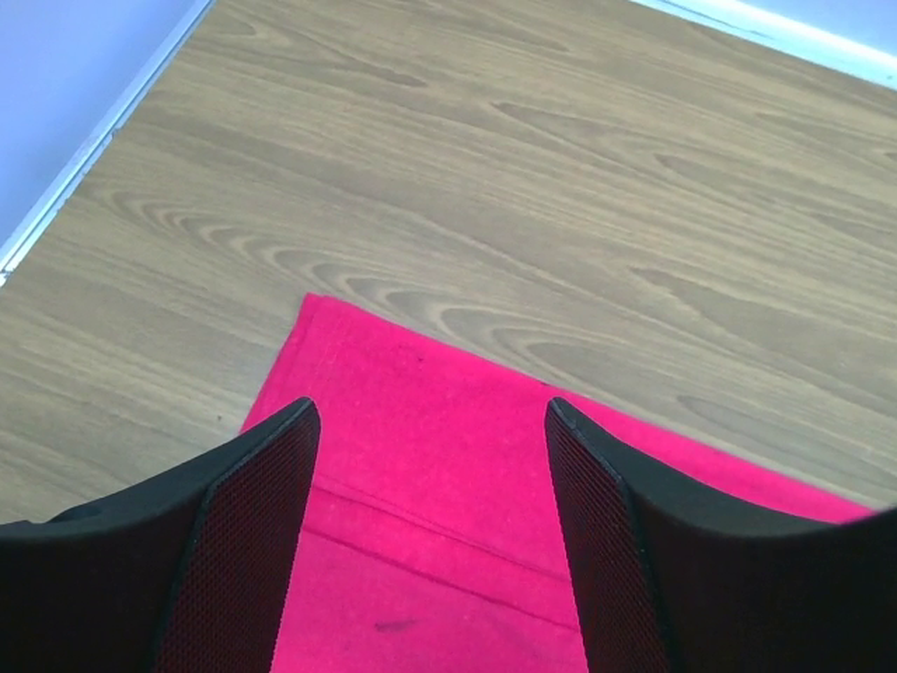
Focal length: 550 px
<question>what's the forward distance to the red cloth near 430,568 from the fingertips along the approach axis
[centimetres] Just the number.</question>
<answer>1.3</answer>
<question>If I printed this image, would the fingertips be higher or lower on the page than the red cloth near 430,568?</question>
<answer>higher</answer>
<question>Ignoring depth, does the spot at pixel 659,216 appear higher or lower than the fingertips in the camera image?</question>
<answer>higher</answer>
